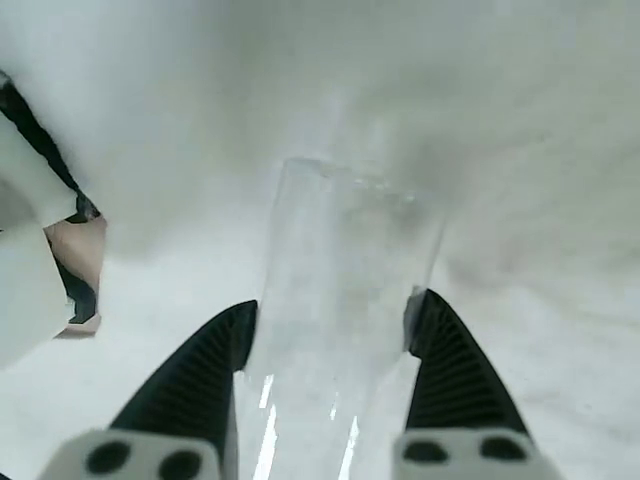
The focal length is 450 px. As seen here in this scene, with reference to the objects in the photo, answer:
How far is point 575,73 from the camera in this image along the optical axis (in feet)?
0.337

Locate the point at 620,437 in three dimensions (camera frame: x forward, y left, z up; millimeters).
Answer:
(137, -89, -60)

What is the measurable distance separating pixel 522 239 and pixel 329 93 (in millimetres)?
66

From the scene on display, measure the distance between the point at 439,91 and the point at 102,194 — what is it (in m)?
0.127

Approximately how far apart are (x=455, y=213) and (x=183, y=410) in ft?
0.279

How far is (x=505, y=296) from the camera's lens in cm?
13.1

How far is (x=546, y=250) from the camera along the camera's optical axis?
0.398 feet

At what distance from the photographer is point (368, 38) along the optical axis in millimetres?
114

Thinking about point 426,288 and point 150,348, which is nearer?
point 426,288

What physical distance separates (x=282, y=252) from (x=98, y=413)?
0.522ft

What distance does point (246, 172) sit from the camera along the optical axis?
0.142 metres

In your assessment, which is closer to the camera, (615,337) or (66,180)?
(615,337)

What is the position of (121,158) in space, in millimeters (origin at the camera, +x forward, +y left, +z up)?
(158, 72, 28)

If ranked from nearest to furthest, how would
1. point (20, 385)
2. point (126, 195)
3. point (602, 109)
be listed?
1. point (602, 109)
2. point (126, 195)
3. point (20, 385)

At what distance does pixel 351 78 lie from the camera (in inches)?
4.70

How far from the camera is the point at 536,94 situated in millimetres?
107

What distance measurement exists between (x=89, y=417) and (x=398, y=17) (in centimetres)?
24.4

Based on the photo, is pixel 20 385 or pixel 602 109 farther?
pixel 20 385

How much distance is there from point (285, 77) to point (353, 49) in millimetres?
21

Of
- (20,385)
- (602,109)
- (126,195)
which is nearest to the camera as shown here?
(602,109)

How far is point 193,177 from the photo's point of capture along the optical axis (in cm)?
15.0

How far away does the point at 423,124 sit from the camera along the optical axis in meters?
0.118

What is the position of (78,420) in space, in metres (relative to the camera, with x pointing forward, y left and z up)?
(0.244, 0.135, -0.097)
